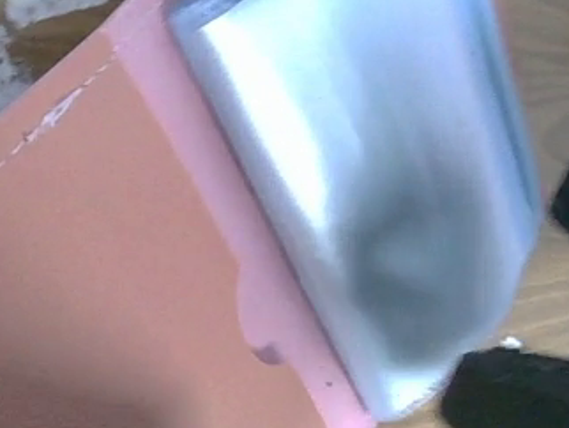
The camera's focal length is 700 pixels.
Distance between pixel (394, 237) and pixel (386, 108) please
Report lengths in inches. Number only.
1.0

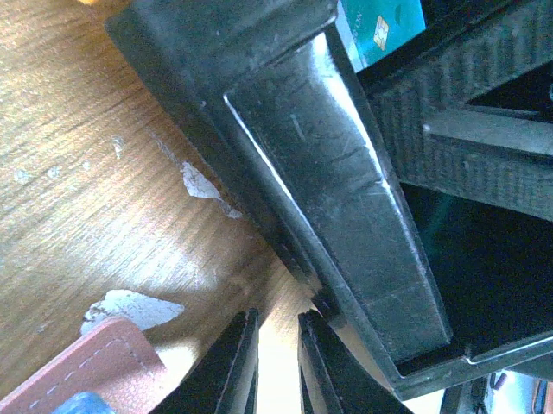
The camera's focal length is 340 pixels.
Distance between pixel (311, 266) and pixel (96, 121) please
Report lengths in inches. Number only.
2.1

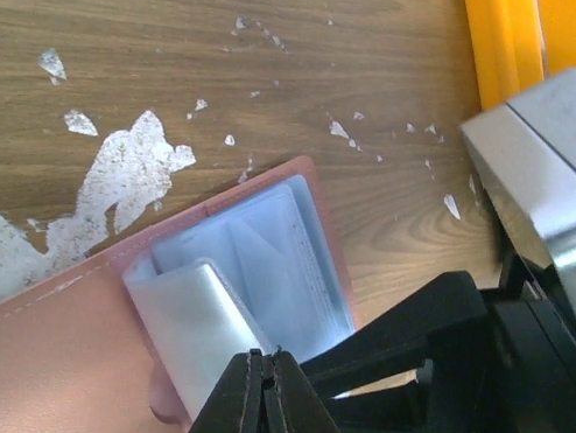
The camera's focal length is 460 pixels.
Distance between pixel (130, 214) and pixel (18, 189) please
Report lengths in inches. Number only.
1.4

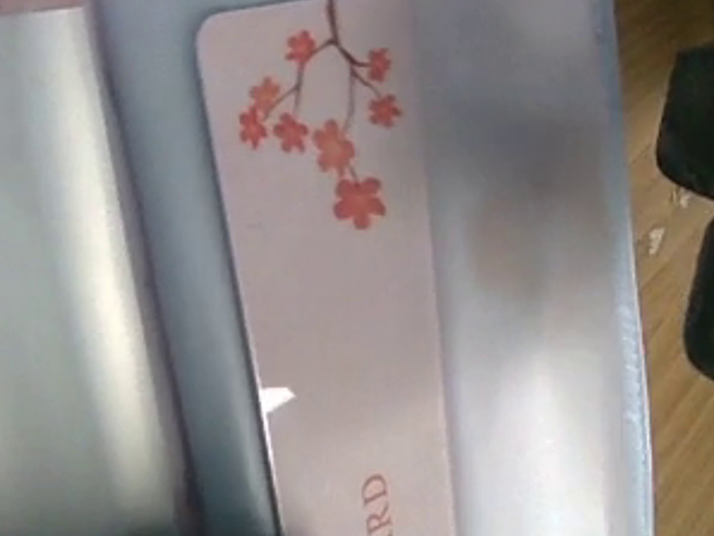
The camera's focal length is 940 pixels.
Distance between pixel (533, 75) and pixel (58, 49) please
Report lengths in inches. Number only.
2.1

